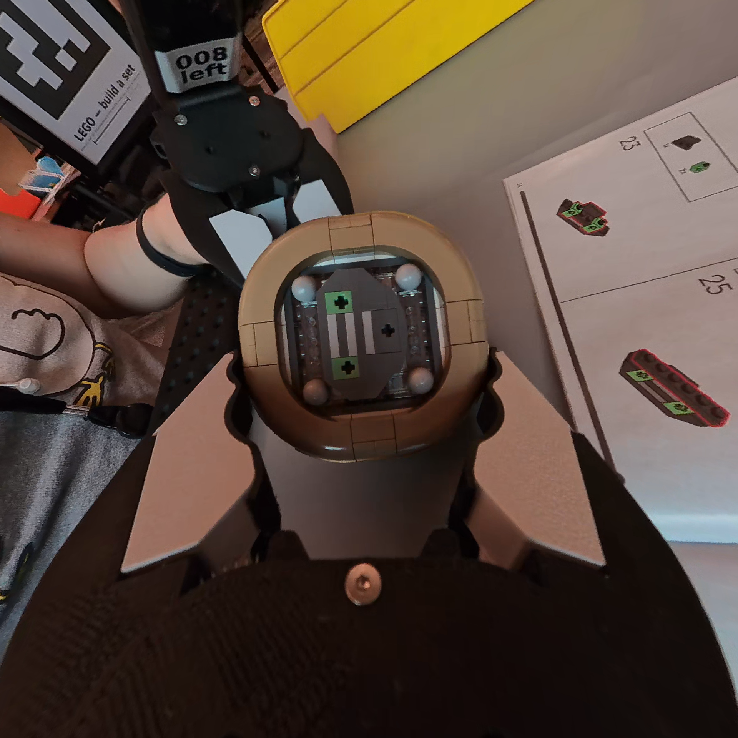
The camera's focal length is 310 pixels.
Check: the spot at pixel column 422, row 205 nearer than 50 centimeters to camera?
yes
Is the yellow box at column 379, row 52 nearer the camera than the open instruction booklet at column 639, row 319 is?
no
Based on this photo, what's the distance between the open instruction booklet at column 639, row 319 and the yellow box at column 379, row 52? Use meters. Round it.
0.31 meters
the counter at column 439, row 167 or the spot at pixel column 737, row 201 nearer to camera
the spot at pixel column 737, row 201
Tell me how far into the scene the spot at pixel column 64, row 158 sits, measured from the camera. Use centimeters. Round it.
54 centimeters
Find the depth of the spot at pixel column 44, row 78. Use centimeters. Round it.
48 centimeters
